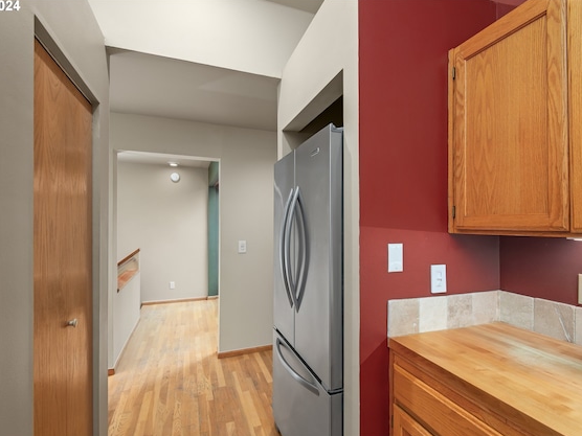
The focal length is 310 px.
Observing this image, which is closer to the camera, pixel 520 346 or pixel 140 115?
pixel 520 346

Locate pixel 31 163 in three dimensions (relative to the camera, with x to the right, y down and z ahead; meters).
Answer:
(-0.78, -0.17, 0.98)

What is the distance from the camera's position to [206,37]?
2.14m

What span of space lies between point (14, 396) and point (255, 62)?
2.20 meters

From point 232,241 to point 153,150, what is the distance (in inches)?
49.3

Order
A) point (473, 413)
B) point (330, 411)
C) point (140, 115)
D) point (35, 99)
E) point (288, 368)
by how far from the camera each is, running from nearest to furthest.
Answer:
point (473, 413) < point (35, 99) < point (330, 411) < point (288, 368) < point (140, 115)

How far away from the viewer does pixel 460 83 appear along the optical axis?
1320 mm

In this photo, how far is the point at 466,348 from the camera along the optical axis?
44.3 inches

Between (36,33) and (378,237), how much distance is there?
4.66ft

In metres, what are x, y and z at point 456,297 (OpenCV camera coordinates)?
(0.77, 0.37, 1.38)

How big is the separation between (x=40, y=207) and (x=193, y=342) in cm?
299

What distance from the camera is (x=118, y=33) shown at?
1.96 m

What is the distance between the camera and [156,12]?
2.04 metres

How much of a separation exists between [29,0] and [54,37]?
7.2 inches

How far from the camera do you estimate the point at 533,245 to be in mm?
1327

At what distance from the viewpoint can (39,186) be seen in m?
1.13

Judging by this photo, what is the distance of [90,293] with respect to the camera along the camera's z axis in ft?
5.52

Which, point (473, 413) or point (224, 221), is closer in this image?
point (473, 413)

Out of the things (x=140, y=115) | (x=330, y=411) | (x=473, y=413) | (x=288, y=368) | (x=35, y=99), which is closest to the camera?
(x=473, y=413)

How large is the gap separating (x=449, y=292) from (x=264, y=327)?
8.35 ft

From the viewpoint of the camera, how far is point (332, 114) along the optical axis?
7.70 feet

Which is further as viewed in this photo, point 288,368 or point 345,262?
point 288,368

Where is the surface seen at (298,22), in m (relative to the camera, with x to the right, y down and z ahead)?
(0.07, -1.51, 2.37)
